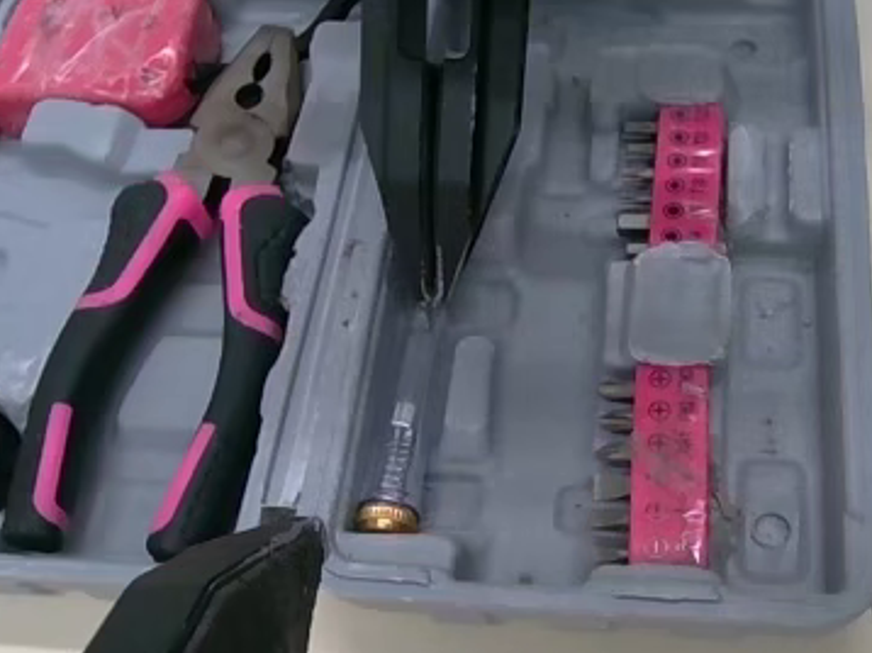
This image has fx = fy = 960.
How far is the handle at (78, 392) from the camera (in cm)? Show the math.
Physical span ≈ 9.5 cm
Endpoints: (8, 544), (180, 178)
Span in the image = √((180 - 8)² + (544 - 178)²) = 404 px
Depth = focal length × physical span / span in the image = 960 × 9.5 / 404 = 22.6 cm
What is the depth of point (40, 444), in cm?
20.5
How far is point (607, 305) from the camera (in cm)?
21.9
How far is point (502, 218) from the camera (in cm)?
23.3
